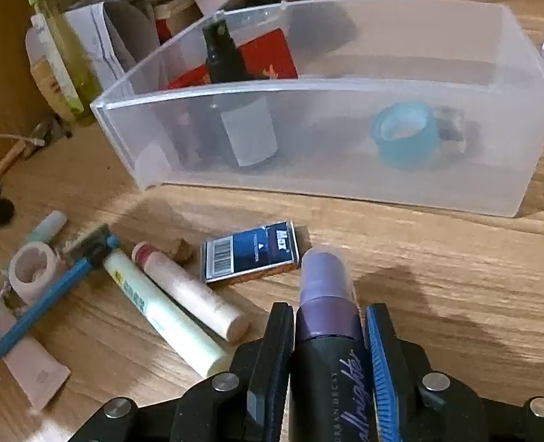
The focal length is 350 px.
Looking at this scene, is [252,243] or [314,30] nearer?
[252,243]

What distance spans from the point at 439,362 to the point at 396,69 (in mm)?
241

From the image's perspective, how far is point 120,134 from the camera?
21.8cm

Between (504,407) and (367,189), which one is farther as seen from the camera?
(367,189)

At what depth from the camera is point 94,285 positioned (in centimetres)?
20.5

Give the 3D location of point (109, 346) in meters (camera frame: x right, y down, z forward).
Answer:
(-0.091, 0.067, 0.171)

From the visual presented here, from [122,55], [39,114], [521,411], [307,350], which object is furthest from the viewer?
[39,114]

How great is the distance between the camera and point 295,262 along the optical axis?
171 mm

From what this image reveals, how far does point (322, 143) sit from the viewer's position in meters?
0.17

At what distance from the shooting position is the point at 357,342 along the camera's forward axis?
100mm

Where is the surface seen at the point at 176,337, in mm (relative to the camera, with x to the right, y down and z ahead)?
(-44, 51, 150)

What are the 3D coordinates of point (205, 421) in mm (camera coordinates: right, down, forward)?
(-15, 42, 66)

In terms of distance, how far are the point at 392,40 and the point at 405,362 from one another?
0.26m

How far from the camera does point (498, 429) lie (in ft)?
0.18

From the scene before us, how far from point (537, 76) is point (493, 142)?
0.157ft

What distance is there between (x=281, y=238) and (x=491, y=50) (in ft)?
0.73

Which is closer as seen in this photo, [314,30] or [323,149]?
[323,149]

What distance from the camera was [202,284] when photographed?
16.8 centimetres

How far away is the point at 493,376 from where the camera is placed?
0.11 metres

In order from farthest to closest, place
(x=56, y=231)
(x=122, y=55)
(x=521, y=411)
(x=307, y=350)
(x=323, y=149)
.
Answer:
(x=122, y=55) > (x=56, y=231) > (x=323, y=149) > (x=307, y=350) > (x=521, y=411)

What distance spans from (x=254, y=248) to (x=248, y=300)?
2.7 cm

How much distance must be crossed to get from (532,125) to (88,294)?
25.5 cm

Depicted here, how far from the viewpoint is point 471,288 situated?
14.0 cm
